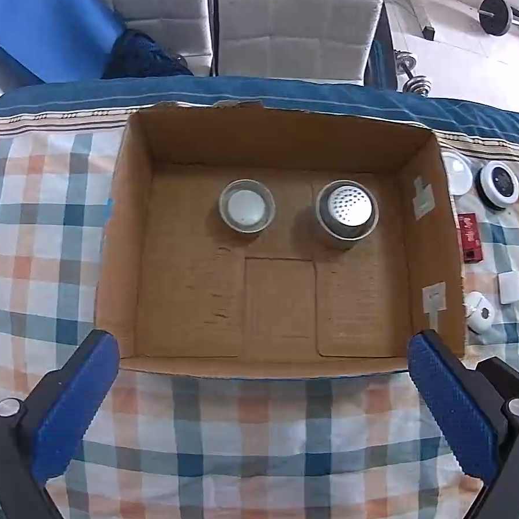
Q1. Would you mind estimating how wide the pale lid located at column 246, row 206 is? Roughly is fine.
A1. about 6cm

Q2. Compare the depth of the blue mat located at column 34, row 4 and the open cardboard box located at column 139, row 194. Which is farther?
A2. the blue mat

Q3. How far is the open cardboard box located at column 139, row 194 away from the blue mat located at column 34, row 4? Roughly is fine.
A3. about 54cm

